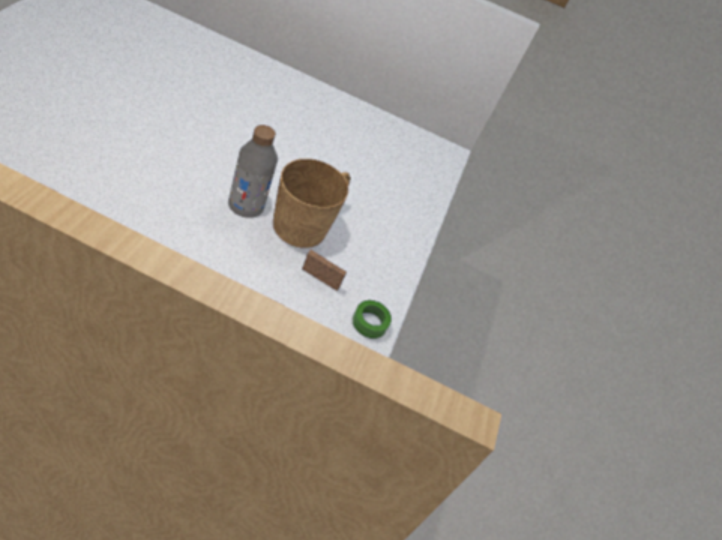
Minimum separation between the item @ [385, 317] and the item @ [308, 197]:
11.5 cm
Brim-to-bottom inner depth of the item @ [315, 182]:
9.0 cm
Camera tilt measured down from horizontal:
46 degrees
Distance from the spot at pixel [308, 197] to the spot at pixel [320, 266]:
13.5 cm
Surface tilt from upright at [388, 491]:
0 degrees
